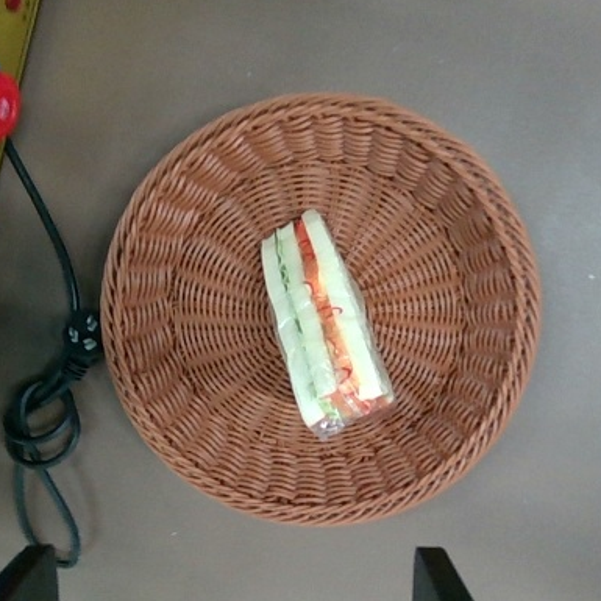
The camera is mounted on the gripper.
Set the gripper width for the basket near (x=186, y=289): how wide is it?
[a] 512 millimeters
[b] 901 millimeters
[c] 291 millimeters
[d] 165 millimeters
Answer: c
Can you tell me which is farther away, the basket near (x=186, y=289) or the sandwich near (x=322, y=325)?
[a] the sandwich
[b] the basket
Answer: b
